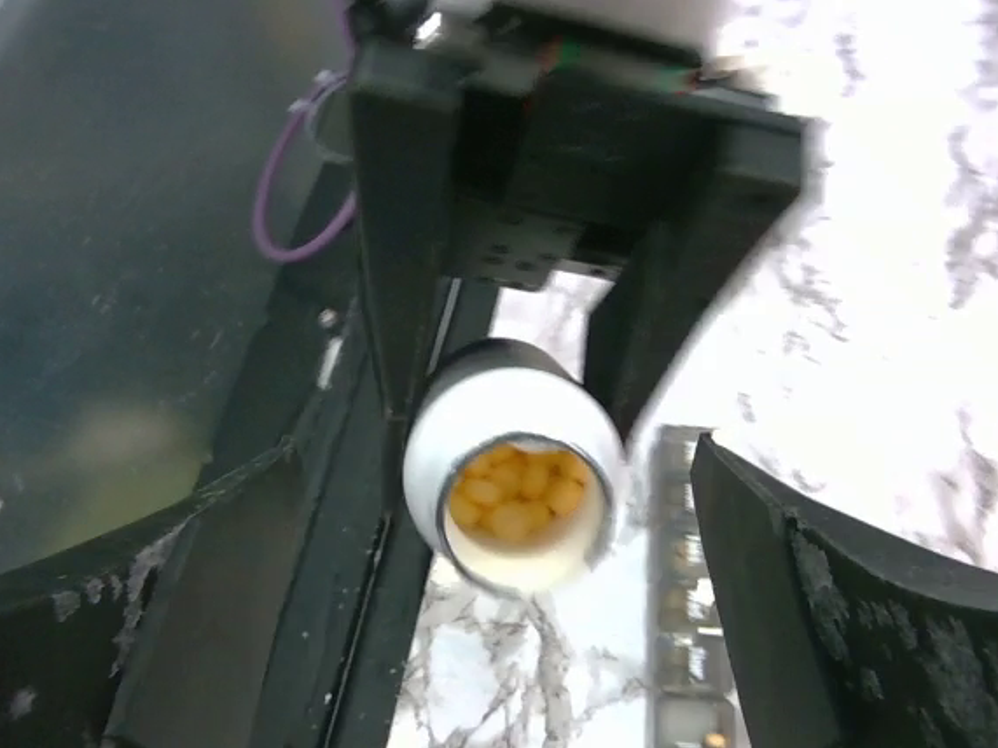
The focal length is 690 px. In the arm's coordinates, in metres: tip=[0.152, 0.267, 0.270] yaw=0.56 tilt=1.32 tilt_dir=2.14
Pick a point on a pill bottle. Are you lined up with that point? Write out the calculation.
Pill bottle: pixel (514, 457)
Going straight down, the gripper lands at: (497, 464)
Error right in the image: about 0.005 m
Error up in the image: about -0.003 m
Image right, in the arm's axes = (cos(yaw), sin(yaw)) = (cos(0.56), sin(0.56)) = (0.847, 0.531)
Image up, in the arm's axes = (-sin(yaw), cos(yaw)) = (-0.531, 0.847)
Move = error right * image right + error up * image up = 0.005 * (0.847, 0.531) + (-0.003) * (-0.531, 0.847) = (0.006, 0.000) m
Target = tip + move = (0.152, 0.267) + (0.006, 0.000) = (0.158, 0.267) m
Length of the move = sqrt(0.006^2 + 0.000^2) = 0.006 m
Lined up (within 0.02 m)? 0.006 < 0.02, so yes
